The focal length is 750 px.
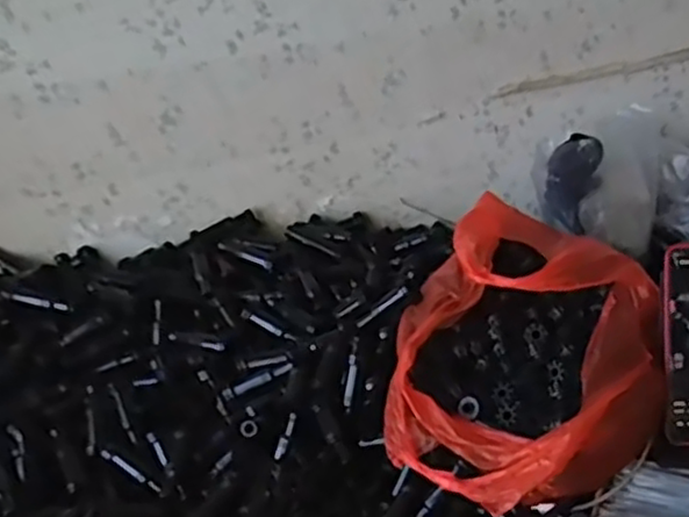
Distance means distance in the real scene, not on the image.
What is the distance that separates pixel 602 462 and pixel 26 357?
20.81 inches

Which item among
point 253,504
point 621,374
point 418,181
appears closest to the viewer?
point 621,374

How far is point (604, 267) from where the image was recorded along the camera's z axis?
0.598 meters

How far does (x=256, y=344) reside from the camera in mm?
749

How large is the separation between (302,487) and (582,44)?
57.2 centimetres

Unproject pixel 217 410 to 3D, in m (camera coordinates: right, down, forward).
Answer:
(-0.108, 0.139, 0.699)

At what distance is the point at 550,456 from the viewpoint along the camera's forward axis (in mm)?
515

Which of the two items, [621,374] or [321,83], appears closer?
[621,374]

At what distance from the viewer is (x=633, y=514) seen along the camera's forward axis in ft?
1.770

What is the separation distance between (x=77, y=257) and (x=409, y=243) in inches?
13.18

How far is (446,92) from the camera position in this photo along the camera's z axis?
84.2cm

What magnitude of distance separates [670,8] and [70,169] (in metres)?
0.660

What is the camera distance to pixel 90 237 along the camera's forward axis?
0.863m

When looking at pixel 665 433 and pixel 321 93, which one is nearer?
pixel 665 433

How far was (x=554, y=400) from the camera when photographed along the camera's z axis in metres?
0.562

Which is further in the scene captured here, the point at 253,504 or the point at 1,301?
the point at 1,301

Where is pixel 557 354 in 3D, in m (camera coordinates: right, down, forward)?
(0.172, 0.078, 0.582)

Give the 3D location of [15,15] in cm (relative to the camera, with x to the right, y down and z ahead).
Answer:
(-27.1, -20.3, 77.2)

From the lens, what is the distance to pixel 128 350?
75.9 cm

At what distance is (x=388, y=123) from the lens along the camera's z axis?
85.0 centimetres

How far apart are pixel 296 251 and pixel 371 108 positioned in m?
0.174

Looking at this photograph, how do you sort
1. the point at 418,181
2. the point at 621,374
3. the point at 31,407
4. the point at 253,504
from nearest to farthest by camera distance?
the point at 621,374, the point at 253,504, the point at 31,407, the point at 418,181

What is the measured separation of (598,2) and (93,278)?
0.604 m
